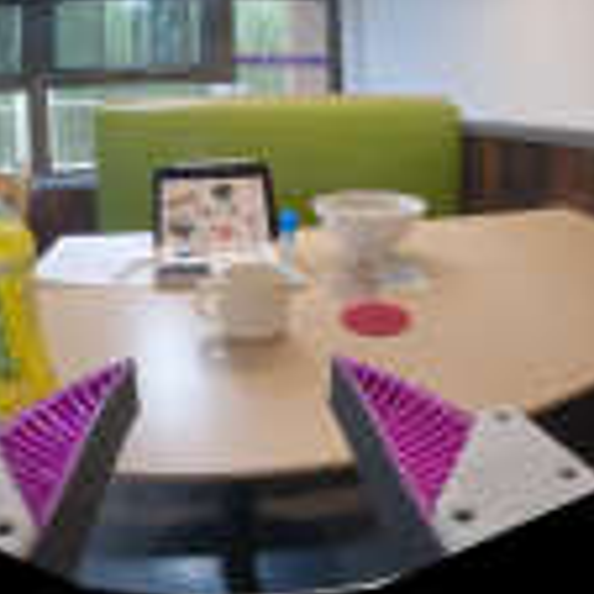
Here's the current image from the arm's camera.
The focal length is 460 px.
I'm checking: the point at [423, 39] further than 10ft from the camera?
No

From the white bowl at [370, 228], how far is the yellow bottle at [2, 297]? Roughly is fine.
2ft

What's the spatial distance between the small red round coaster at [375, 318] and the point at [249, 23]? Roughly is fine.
10ft

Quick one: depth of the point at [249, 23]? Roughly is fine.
10ft

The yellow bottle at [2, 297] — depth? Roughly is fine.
1ft

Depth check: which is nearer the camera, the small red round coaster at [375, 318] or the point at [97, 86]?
The small red round coaster at [375, 318]

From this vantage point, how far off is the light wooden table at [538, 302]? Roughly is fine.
2ft

